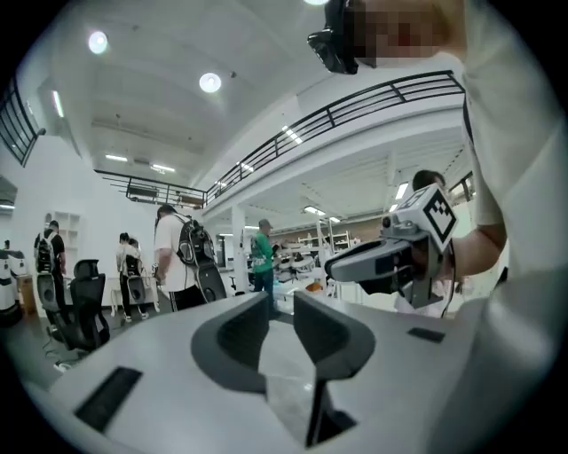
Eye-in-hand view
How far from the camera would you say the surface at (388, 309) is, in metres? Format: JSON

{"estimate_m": 1.996}

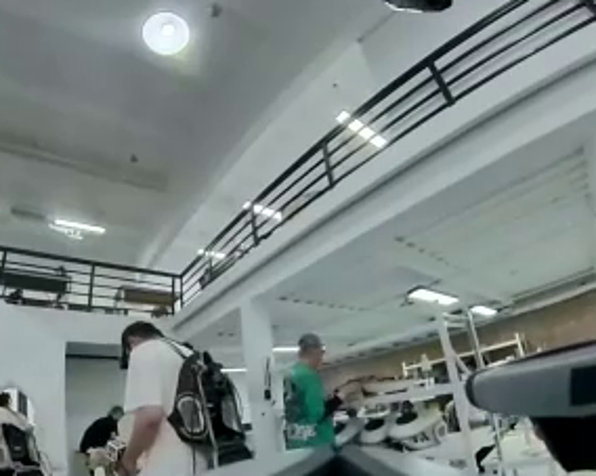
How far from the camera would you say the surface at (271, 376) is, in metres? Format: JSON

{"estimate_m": 2.978}

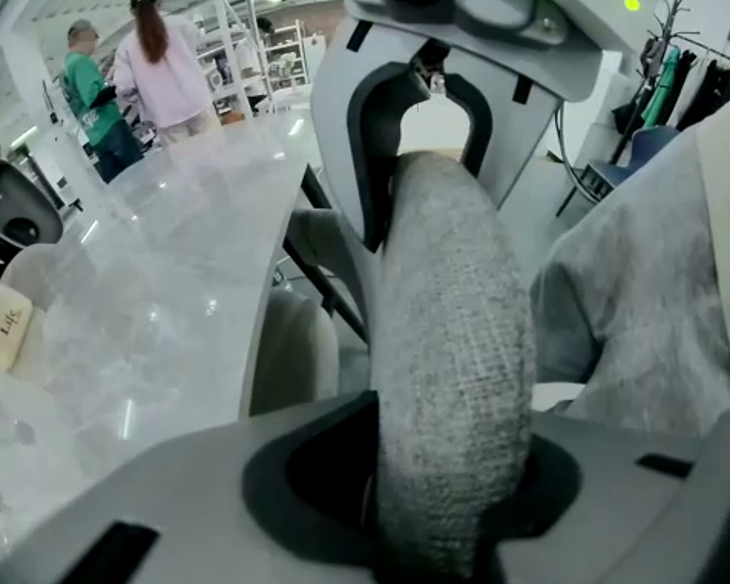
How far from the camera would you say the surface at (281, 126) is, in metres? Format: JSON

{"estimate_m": 0.346}

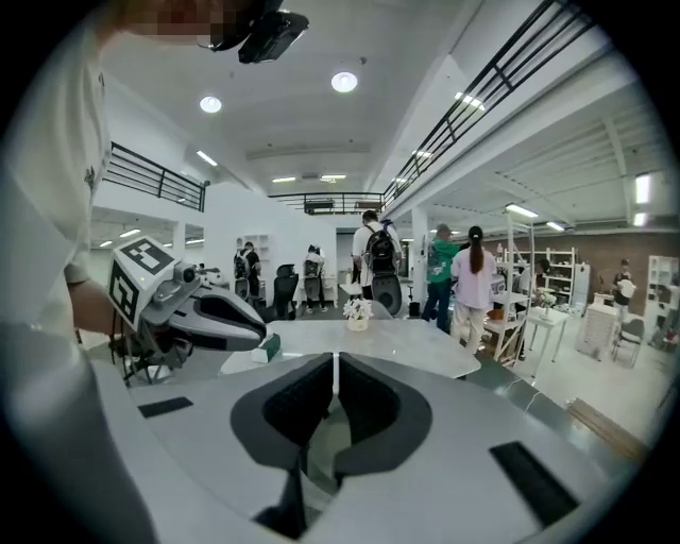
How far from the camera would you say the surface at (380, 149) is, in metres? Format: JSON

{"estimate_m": 4.761}

